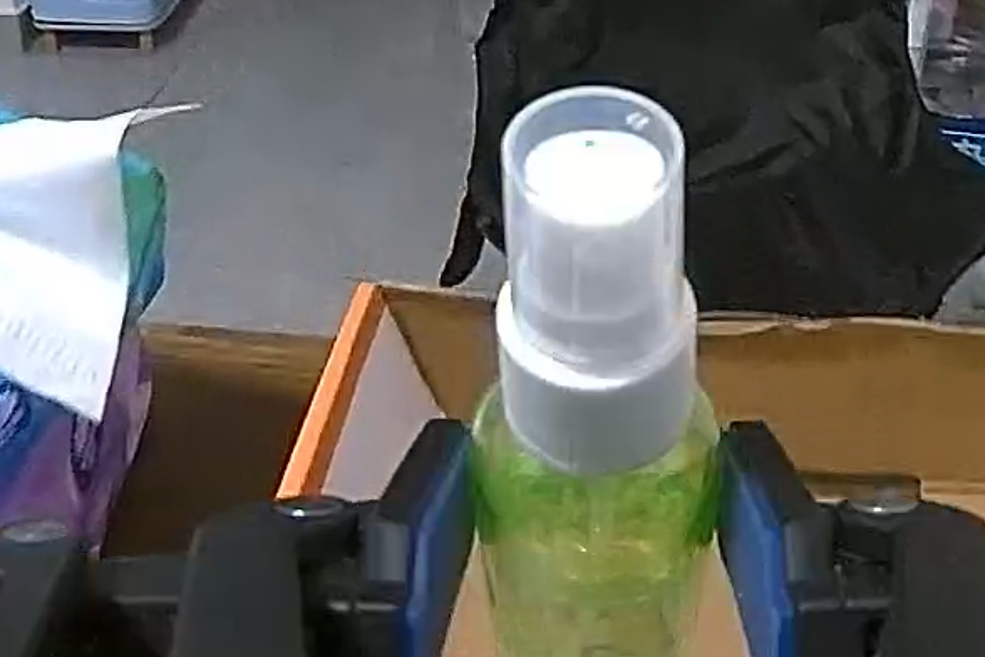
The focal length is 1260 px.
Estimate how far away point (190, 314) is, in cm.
176.5
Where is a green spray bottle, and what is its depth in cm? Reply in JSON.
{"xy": [592, 428], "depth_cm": 12.2}
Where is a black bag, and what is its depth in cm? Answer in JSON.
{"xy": [835, 200], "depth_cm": 137.7}
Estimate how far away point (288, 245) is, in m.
1.96
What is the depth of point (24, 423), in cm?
29.8
